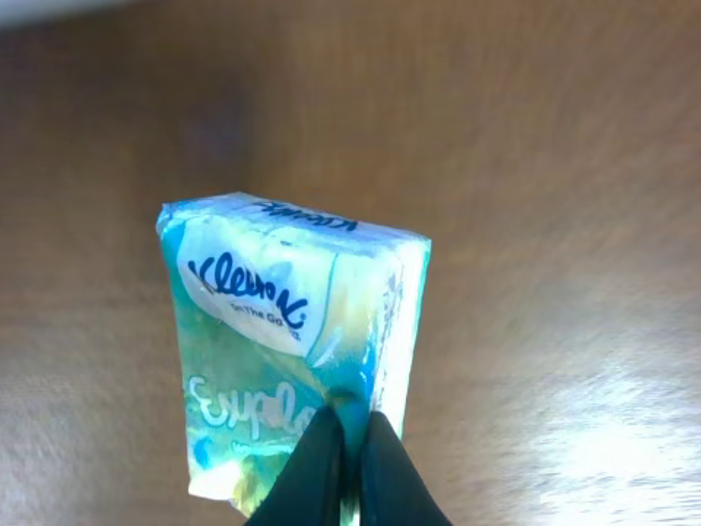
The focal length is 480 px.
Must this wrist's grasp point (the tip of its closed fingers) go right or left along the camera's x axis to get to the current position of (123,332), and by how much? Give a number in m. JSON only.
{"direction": "left", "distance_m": 0.082}

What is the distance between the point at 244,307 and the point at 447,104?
0.095 meters

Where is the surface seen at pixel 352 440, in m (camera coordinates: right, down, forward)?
(0.000, 0.032, 0.084)

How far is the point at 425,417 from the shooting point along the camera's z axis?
0.170 meters

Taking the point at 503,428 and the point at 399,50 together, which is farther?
the point at 503,428

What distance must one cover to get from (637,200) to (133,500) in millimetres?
214

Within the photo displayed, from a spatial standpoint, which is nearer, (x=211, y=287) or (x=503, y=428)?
(x=211, y=287)

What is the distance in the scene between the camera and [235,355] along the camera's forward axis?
0.306 ft

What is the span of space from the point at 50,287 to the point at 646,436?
0.714ft

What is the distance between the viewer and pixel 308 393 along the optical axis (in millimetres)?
88

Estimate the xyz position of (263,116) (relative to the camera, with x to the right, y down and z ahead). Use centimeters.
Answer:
(-2.7, -4.6, 14.9)

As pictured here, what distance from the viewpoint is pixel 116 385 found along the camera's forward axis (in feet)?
0.577

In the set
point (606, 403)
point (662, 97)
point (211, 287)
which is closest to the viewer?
point (211, 287)

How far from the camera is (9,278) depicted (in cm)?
16.9

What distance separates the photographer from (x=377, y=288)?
0.079m

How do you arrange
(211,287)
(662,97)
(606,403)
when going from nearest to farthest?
(211,287) → (662,97) → (606,403)

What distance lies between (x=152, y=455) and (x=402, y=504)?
0.507 ft

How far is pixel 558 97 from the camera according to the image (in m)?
0.142

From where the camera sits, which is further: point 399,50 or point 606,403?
point 606,403

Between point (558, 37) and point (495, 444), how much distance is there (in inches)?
5.35

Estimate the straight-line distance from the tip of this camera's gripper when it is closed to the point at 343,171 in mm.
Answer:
85

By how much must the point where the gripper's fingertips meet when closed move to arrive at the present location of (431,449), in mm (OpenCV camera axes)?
(30, 33, 78)

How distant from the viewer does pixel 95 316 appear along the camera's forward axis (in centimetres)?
17.0

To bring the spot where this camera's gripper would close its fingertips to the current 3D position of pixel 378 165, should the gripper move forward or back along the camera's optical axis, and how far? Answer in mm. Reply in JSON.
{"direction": "forward", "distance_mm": 55}

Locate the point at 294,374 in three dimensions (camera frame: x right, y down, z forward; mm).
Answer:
(-10, 21, 88)

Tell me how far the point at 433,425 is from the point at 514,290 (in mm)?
57

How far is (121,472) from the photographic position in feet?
0.607
